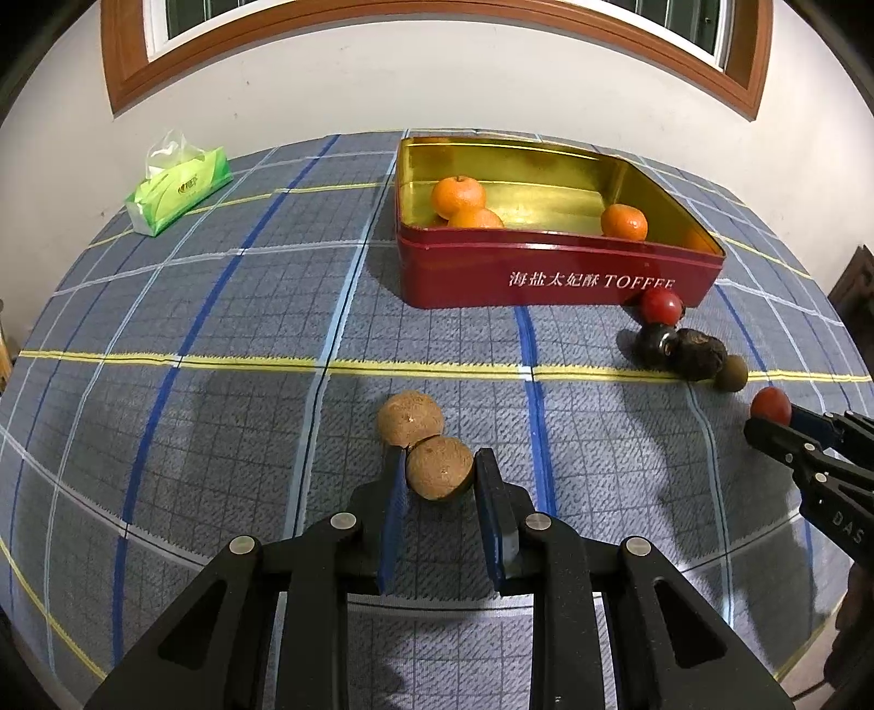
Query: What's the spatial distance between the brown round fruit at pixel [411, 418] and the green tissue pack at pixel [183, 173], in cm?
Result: ~41.2 centimetres
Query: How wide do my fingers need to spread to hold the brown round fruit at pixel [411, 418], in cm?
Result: ~2.4 centimetres
